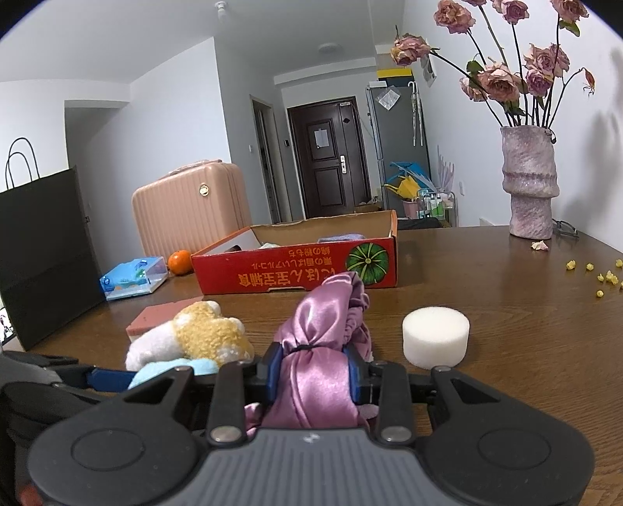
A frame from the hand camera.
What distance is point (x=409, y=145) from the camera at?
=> 2.714 meters
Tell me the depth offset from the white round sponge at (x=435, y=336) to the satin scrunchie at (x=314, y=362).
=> -0.102 meters
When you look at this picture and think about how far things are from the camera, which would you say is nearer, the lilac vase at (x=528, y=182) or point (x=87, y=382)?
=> point (x=87, y=382)
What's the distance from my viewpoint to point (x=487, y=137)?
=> 1.078 meters
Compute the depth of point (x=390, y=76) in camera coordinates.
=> 2.528 meters
